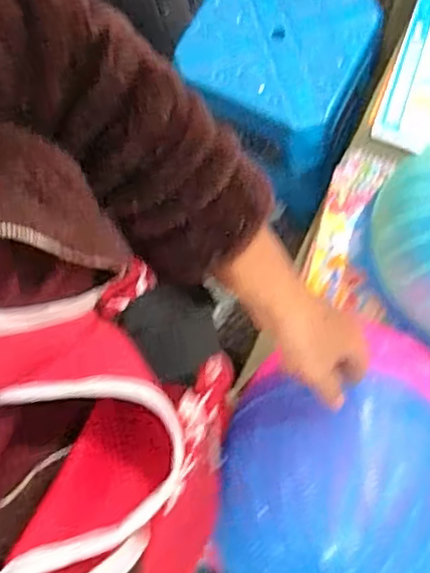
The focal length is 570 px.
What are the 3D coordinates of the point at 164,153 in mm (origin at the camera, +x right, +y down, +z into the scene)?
(-29, -80, 333)

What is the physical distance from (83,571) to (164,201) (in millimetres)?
187

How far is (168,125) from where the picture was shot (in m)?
0.33

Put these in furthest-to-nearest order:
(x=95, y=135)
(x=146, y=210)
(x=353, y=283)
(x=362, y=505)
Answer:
(x=353, y=283), (x=362, y=505), (x=146, y=210), (x=95, y=135)

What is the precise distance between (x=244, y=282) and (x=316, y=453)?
0.20 meters

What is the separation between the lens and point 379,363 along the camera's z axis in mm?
576

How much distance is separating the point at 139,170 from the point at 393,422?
1.114ft

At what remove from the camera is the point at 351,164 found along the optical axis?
725mm

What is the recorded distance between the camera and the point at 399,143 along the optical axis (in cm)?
75.4

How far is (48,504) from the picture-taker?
0.747 feet

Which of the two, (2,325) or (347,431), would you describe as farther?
(347,431)

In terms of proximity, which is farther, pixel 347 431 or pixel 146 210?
pixel 347 431

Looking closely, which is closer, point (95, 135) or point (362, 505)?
point (95, 135)

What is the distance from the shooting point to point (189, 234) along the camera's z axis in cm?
36.5

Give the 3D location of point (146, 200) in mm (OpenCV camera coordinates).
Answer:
(-40, -53, 342)

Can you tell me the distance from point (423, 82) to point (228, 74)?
12.25 inches

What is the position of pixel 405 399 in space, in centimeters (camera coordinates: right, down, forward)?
(17.8, 10.2, 53.5)

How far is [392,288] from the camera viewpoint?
0.63 metres

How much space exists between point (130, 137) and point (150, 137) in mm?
11

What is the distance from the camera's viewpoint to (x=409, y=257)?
1.928 feet

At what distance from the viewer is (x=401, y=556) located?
486mm

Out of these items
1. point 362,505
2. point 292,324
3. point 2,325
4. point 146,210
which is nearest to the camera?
point 2,325

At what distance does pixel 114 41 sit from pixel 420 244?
0.39 metres
